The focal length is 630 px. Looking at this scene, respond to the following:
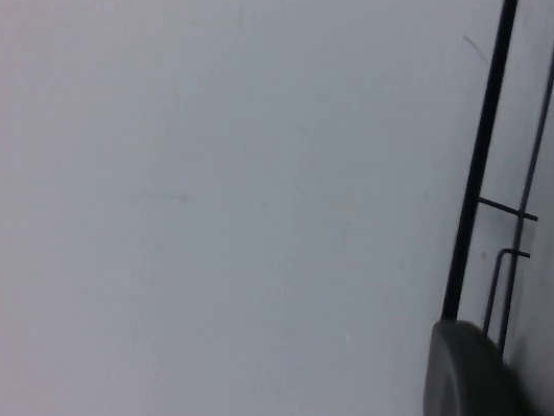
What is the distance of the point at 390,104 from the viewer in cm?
44.6

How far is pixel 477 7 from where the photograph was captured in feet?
1.58

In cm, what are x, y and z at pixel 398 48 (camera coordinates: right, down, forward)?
(8.5, -11.2, 45.0)

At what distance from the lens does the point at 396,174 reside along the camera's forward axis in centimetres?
44.6

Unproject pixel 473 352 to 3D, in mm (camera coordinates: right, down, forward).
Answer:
(30, 22, 98)

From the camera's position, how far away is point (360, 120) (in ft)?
1.43

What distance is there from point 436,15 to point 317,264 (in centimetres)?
20.5

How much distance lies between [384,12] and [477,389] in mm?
397

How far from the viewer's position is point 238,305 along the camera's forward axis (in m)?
0.39

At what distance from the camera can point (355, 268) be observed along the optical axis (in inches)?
16.83

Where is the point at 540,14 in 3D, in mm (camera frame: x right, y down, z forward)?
(200, -147, 489)

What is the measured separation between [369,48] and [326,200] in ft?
0.36

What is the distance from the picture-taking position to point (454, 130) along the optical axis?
47.0 centimetres

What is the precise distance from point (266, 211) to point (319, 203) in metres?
0.04

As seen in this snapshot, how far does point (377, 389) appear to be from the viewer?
1.411 ft

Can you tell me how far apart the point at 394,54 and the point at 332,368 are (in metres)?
0.22

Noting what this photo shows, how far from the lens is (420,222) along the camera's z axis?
453 millimetres

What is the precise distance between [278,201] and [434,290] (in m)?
0.14
